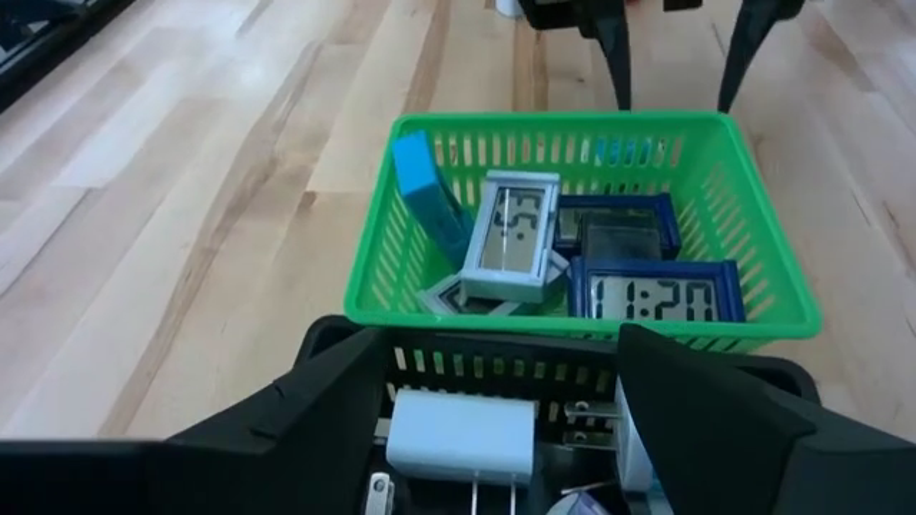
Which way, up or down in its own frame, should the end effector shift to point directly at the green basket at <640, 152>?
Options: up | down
up

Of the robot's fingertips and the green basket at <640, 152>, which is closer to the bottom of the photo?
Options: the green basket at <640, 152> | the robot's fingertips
the robot's fingertips

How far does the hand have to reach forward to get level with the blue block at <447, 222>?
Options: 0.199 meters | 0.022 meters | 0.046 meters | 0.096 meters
0.096 meters

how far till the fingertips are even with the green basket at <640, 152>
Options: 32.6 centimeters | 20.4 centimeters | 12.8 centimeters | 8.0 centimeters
12.8 centimeters

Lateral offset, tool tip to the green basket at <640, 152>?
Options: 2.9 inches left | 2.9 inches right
2.9 inches right

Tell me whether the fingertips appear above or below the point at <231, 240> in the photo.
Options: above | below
below

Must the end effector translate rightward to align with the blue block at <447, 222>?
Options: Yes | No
No

